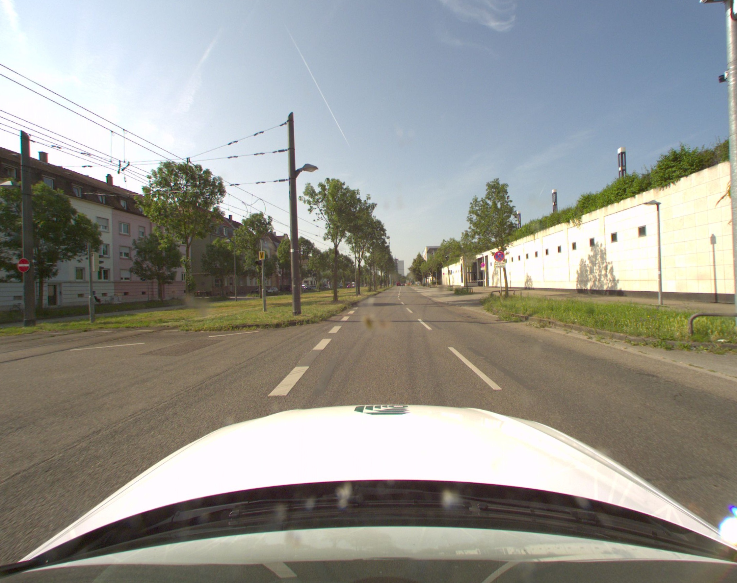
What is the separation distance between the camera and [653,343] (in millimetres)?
7072

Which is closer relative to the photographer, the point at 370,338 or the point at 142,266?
the point at 370,338

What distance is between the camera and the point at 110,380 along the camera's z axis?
5.71 m

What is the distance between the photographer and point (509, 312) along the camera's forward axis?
1391 cm

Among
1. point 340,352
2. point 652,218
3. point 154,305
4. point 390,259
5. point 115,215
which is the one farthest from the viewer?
point 390,259

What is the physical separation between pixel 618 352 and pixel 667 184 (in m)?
14.5

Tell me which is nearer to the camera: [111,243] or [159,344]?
[159,344]

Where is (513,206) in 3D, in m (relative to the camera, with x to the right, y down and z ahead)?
(9.63, -5.54, 21.22)

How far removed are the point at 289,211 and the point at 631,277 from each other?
19711 millimetres

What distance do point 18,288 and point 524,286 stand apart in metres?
50.9

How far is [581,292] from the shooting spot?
79.8 ft

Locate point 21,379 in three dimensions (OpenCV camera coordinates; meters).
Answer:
(-5.87, 1.46, 5.75)

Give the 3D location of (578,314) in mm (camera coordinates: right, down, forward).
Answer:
(6717, 718, 10304)

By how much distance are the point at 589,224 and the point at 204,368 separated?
84.9ft

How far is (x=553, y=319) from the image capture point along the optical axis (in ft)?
36.4

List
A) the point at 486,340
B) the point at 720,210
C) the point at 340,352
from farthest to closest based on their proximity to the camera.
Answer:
the point at 720,210 > the point at 486,340 > the point at 340,352

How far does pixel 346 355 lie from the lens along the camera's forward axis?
7301 mm

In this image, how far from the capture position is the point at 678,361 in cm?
600

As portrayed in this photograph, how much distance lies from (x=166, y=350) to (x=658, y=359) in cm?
1067

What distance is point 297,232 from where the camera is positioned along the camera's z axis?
13.6 meters

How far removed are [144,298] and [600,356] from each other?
179ft

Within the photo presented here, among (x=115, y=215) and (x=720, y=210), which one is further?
(x=115, y=215)

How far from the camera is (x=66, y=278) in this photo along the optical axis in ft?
119
